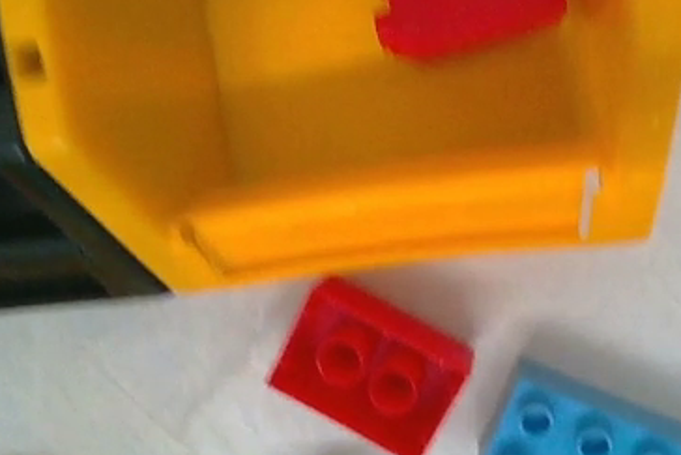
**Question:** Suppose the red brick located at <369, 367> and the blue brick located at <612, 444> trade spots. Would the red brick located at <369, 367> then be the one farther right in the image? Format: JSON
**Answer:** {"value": "yes"}

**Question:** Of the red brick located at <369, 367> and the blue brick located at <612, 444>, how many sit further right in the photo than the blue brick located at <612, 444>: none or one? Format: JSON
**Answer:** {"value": "none"}

